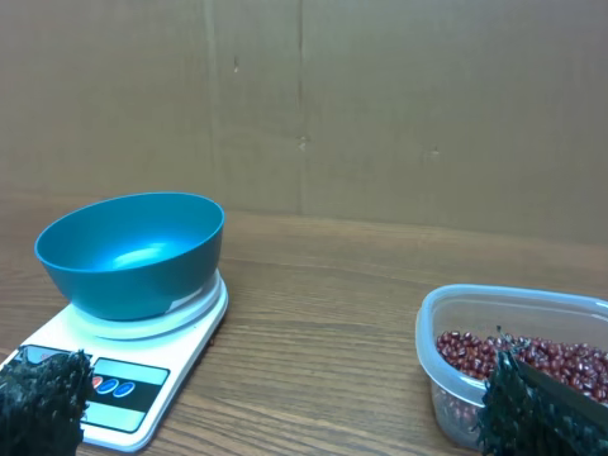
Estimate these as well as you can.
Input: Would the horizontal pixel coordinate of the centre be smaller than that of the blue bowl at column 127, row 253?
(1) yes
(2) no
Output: 2
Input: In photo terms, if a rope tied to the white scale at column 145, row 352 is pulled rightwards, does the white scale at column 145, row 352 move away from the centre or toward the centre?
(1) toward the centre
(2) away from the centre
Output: 1
